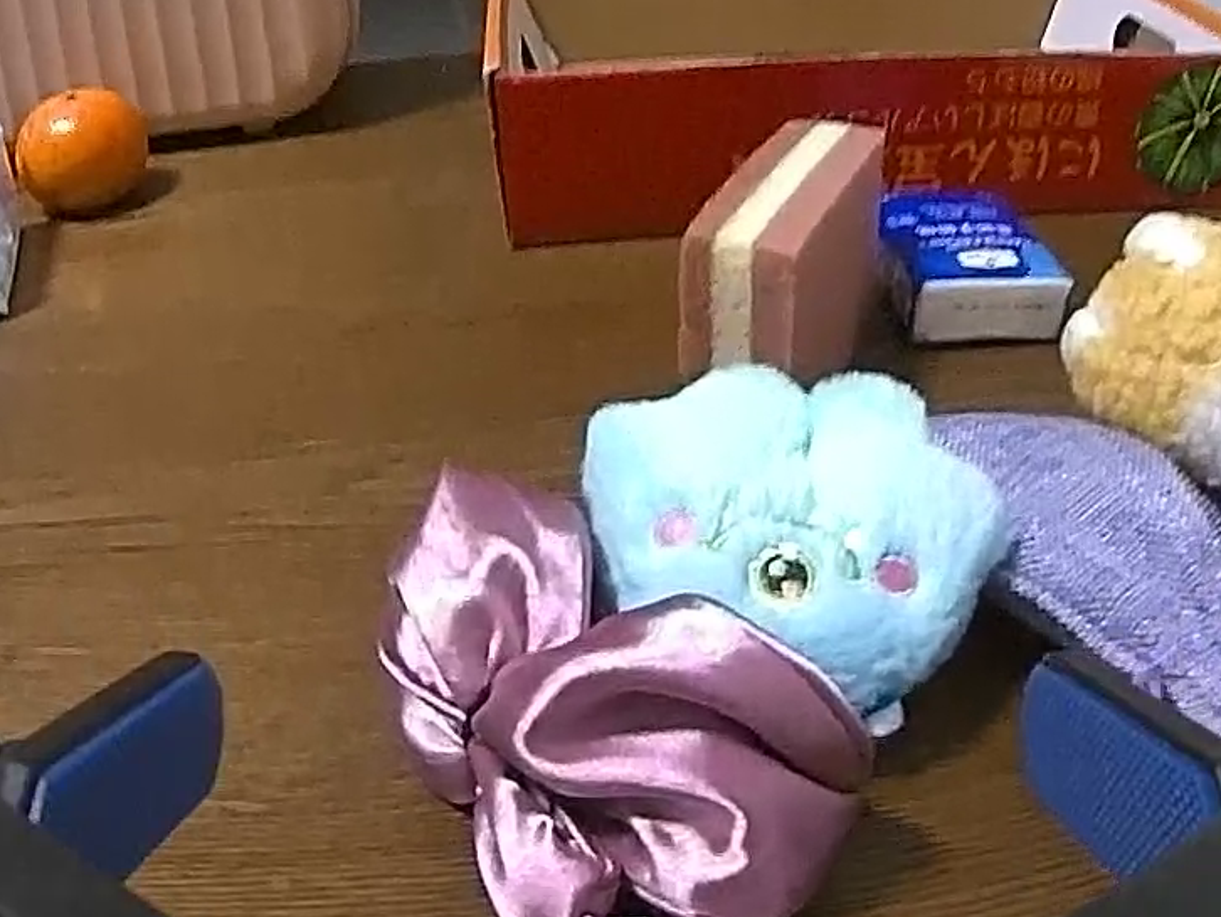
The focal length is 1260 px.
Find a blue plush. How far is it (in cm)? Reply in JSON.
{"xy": [791, 515], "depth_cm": 25.1}
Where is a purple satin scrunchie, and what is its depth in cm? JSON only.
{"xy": [633, 752], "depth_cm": 20.3}
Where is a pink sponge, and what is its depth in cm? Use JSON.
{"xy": [782, 246], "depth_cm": 31.8}
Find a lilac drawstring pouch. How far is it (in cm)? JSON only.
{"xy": [1147, 559], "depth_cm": 25.4}
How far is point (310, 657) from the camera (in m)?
0.291
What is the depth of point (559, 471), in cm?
35.6
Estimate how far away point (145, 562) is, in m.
0.324
